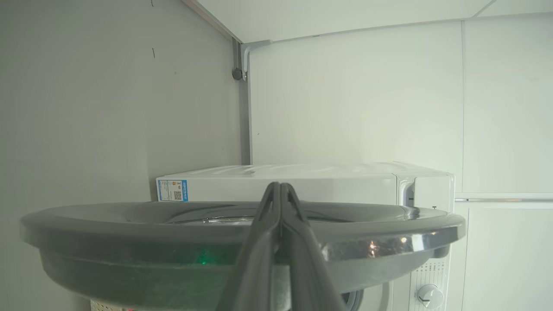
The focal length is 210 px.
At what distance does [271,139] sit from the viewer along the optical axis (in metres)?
1.00

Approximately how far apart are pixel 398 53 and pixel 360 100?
0.760 feet

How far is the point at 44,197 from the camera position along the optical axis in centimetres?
38.0

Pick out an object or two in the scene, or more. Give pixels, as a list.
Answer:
- washer (324,183)

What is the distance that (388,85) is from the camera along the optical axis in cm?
85.3

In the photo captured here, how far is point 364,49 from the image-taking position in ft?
2.83

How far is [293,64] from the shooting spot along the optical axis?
0.94 meters

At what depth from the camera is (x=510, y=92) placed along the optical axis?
747mm

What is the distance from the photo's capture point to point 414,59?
81.8 centimetres

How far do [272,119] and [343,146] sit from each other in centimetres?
34.2

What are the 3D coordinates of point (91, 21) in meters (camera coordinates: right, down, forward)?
(-0.460, -0.327, 0.487)

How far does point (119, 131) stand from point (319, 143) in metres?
0.73

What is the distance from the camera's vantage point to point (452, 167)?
824mm

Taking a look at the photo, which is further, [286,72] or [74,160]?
[286,72]

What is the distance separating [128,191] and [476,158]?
1206 mm

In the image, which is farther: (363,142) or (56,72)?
(363,142)

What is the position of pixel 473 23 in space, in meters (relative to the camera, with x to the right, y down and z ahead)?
(0.740, -0.498, 0.751)
